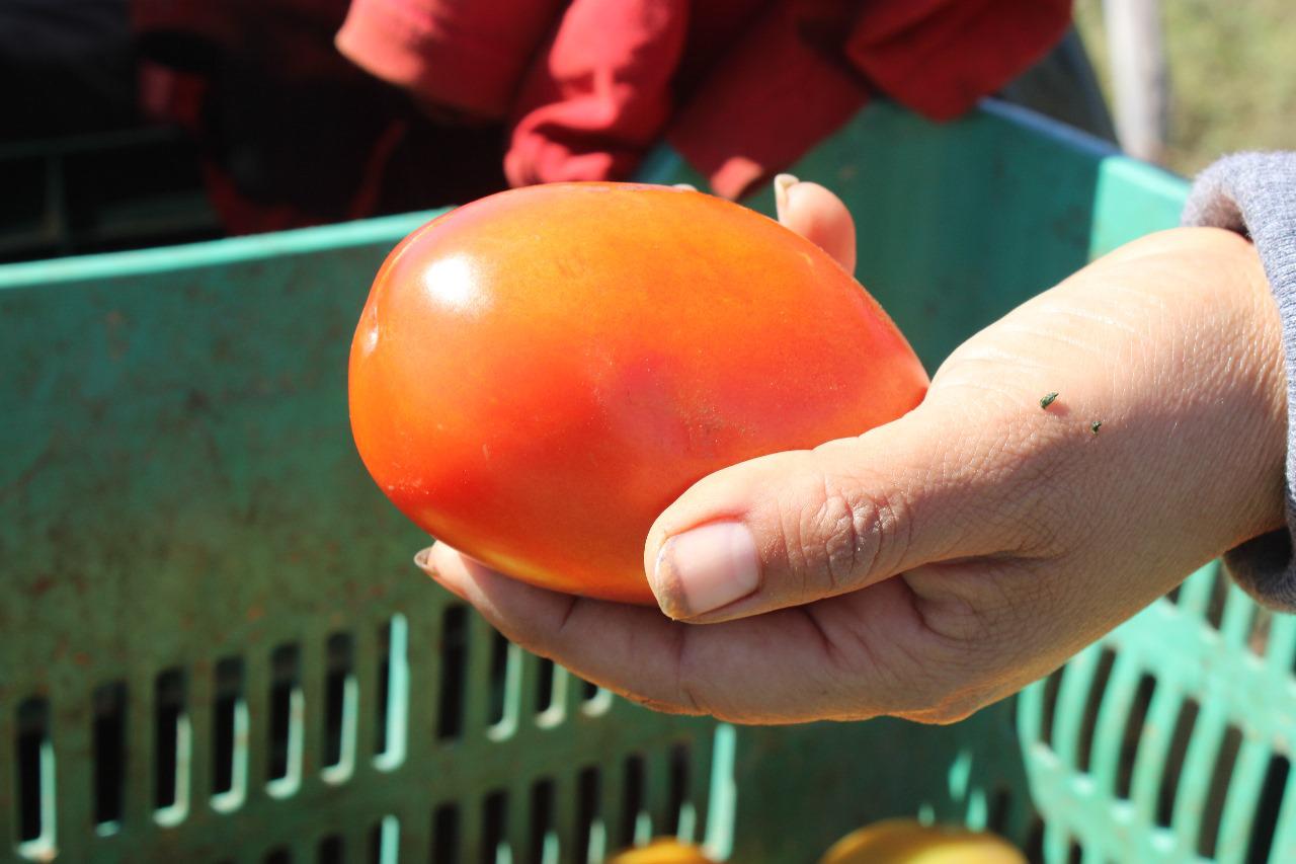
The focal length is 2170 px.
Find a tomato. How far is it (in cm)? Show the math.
Location: (602, 370)
Opposite edges: (354, 416), (887, 319)
Apparent size = √((887 − 354)² + (416 − 319)²) = 542 px
True size ≈ 7.7 cm
Distance = focal length × true size ÷ apparent size = 2170 × 7.7 ÷ 542 = 30.8 cm
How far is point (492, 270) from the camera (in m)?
0.307
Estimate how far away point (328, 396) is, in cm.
42.4
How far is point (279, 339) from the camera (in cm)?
41.6
